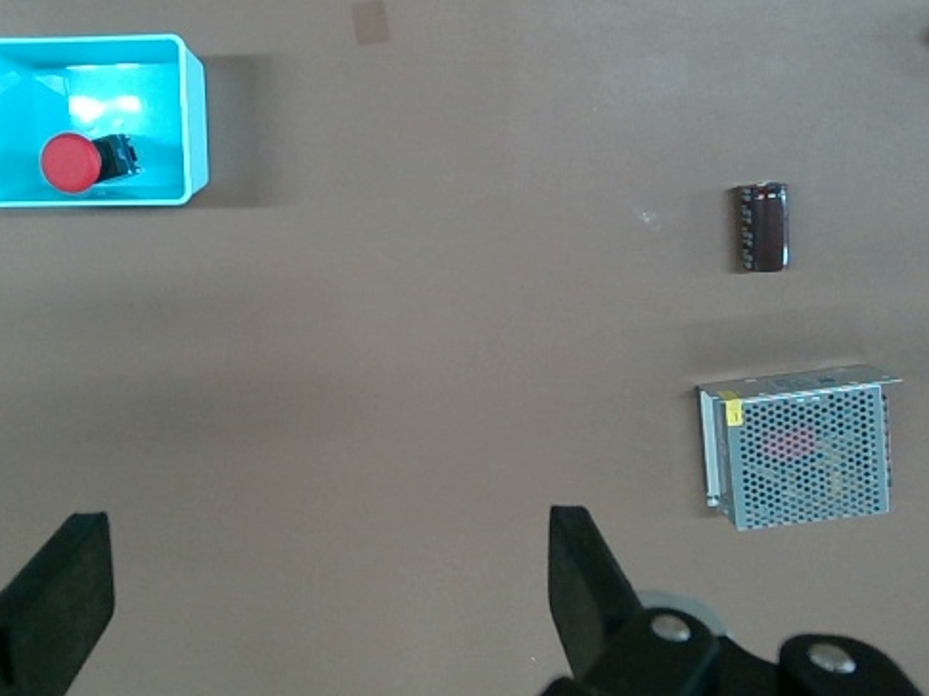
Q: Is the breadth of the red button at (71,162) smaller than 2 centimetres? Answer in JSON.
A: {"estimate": false}
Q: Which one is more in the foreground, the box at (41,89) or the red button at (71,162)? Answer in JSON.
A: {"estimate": "red button"}
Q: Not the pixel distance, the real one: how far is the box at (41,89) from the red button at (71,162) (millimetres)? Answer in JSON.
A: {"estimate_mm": 111}
